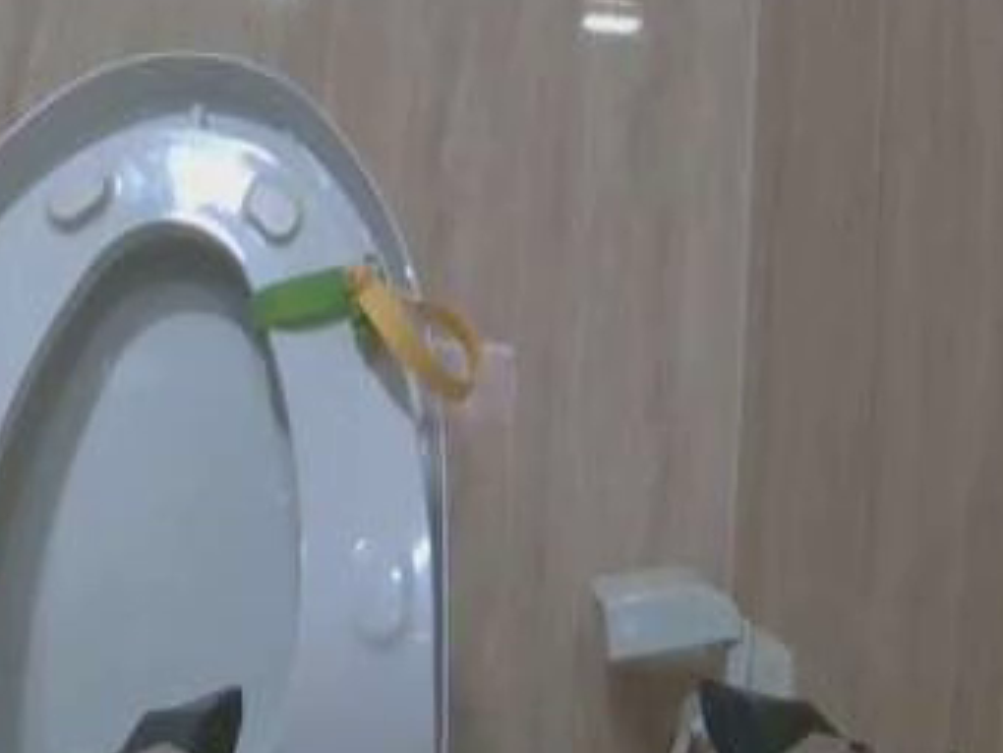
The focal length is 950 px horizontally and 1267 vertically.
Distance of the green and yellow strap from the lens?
0.593 m.

